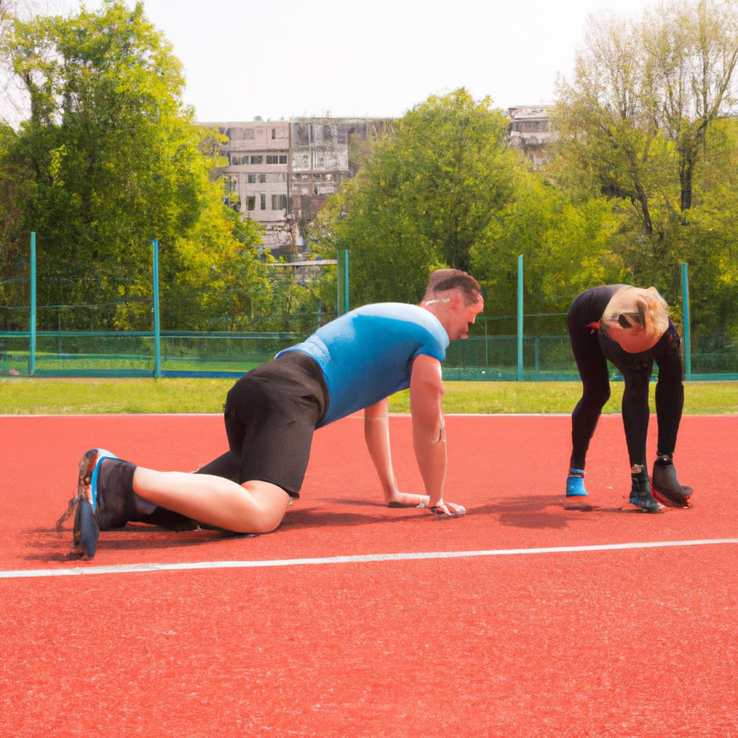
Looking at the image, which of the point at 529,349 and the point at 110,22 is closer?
the point at 529,349

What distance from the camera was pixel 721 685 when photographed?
3.09m

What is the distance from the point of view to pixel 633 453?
20.2 feet

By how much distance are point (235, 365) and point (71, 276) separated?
306 inches

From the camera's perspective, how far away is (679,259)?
133 feet

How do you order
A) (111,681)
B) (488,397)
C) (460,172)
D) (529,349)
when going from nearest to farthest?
(111,681)
(488,397)
(529,349)
(460,172)

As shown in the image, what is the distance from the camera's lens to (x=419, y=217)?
4997cm

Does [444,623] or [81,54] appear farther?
[81,54]

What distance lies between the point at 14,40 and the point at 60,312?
20005 mm

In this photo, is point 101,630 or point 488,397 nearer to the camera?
point 101,630

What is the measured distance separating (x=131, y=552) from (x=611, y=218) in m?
38.2

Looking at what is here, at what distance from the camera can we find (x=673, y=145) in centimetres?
4125

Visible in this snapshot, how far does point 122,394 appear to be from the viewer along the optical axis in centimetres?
1867

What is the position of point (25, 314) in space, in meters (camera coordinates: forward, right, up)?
(26.17, -8.31, 1.32)

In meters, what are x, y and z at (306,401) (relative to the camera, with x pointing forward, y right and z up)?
(5.19, -0.30, -0.16)

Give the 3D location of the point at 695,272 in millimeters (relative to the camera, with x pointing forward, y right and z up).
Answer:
(39438, 11879, 3505)

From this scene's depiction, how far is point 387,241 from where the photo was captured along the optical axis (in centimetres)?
4975

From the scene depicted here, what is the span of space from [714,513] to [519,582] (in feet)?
7.40

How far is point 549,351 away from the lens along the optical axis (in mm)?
26312

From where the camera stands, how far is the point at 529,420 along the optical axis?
42.8 feet

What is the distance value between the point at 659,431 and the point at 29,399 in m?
12.9

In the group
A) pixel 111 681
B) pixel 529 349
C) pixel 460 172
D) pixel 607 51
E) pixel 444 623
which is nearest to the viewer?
pixel 111 681

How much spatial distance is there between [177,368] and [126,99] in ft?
74.7
